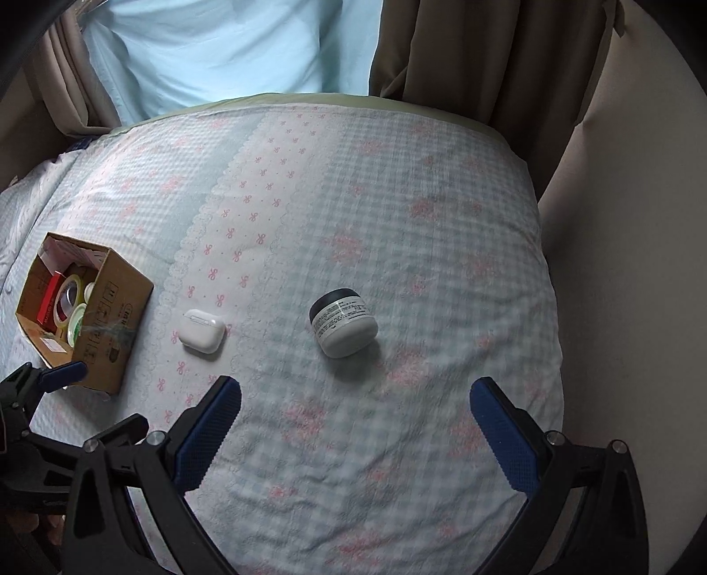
How far is it from the point at (x=214, y=113) over to the point at (x=435, y=105), in cm? Digits only.
Answer: 53.3
What is the true 3D distance from the point at (x=431, y=391) to the point at (x=199, y=255), in cm? Digits only.
Answer: 32.8
Now determine: the point at (x=214, y=113) or the point at (x=458, y=472), which is farther from the camera?
Answer: point at (x=214, y=113)
Estimate the camera's range to the point at (x=199, y=255). [cm] Digits only.
Answer: 31.9
